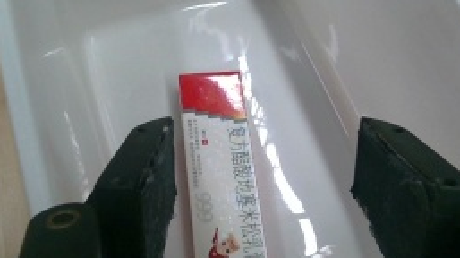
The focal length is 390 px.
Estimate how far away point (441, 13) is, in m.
0.174
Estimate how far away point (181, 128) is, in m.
0.262
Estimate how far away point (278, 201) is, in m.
0.251
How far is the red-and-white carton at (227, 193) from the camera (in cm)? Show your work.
True span ≈ 4.0 cm
Edges: (190, 197), (257, 190)
Span in the image = √((257 − 190)² + (197 − 190)²) = 67 px
Distance from the camera = focal length × true span ÷ span in the image = 390 × 4.0 ÷ 67 = 23.3 cm
